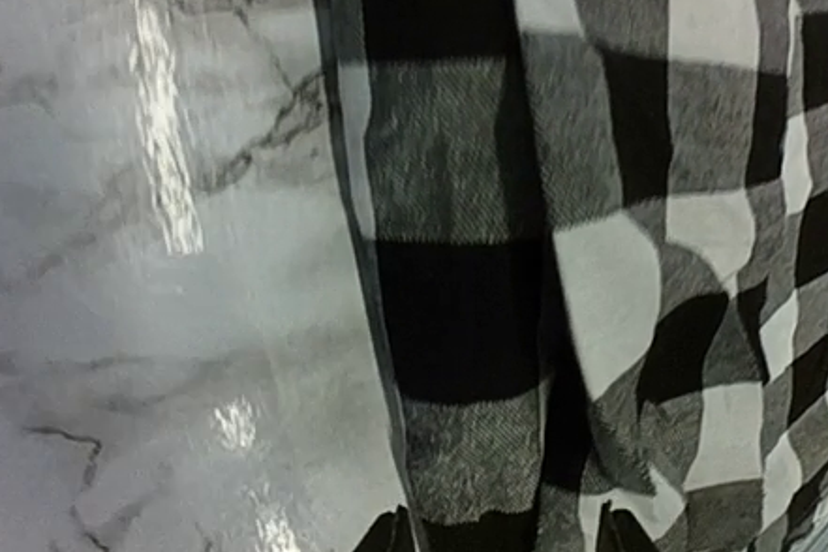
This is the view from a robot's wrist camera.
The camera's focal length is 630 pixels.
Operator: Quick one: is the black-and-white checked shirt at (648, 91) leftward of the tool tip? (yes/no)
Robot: no
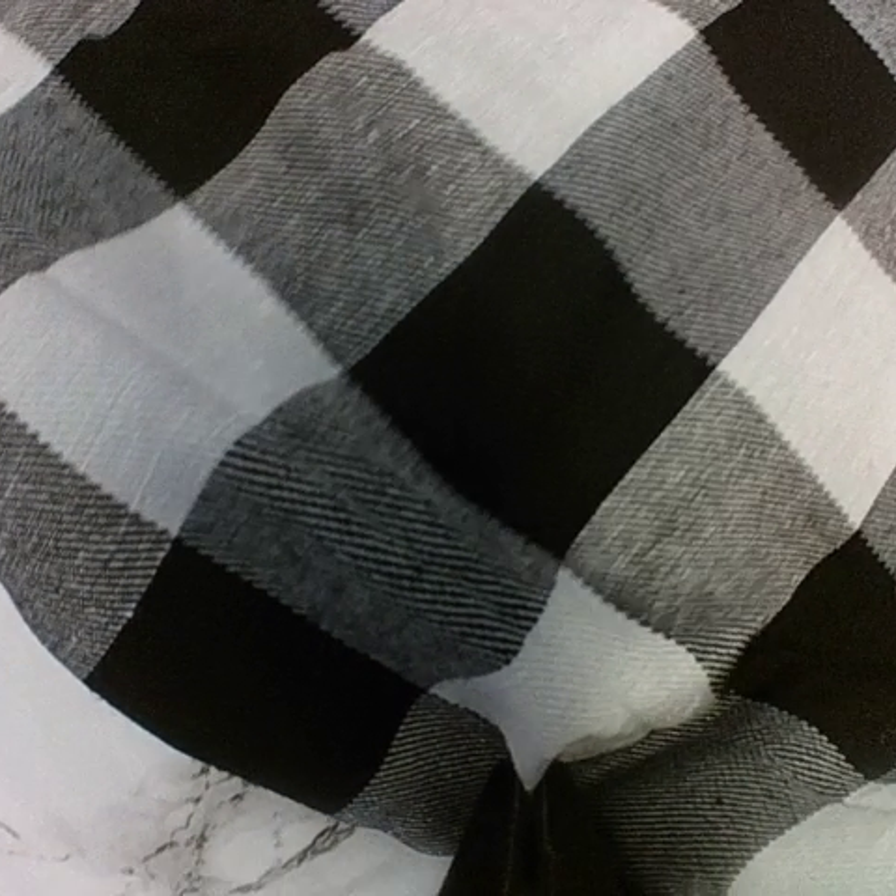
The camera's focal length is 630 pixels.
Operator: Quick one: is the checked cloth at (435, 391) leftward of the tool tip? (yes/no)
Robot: yes
